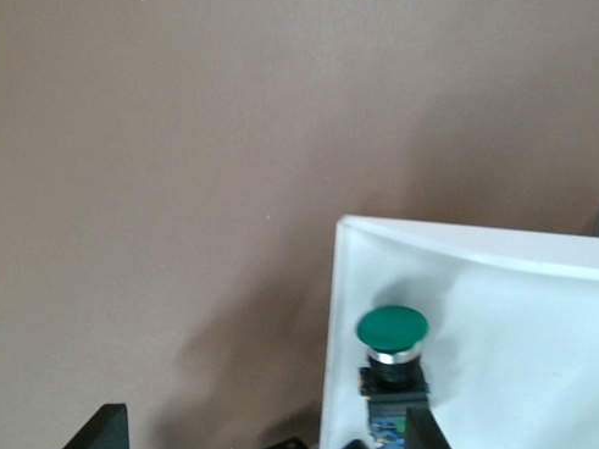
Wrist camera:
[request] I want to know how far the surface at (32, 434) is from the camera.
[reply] Around 432 mm.
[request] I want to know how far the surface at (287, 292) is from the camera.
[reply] Around 359 mm.
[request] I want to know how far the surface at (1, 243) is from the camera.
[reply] Around 379 mm.
